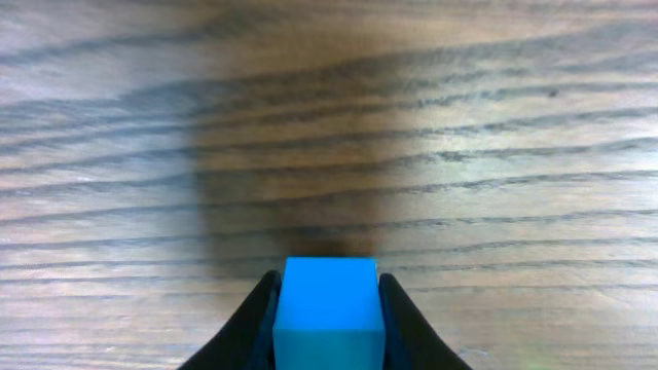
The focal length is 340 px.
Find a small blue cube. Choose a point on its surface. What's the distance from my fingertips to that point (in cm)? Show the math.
Where the fingertips would meet: pixel (330, 288), depth ≈ 9.8 cm
Small blue cube: pixel (330, 335), depth ≈ 7.6 cm
Ahead = object depth − fingertip depth = 7.6 − 9.8 = -2.2 cm
Right of the fingertips ≈ 0.0 cm
Down from the fingertips ≈ 0.4 cm
Total distance = √(ahead² + right² + down²) = √((-2.2)² + 0.0² + 0.4²) = 2.2 cm
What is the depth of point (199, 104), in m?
0.085
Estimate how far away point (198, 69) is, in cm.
8.1
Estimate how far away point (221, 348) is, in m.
0.065
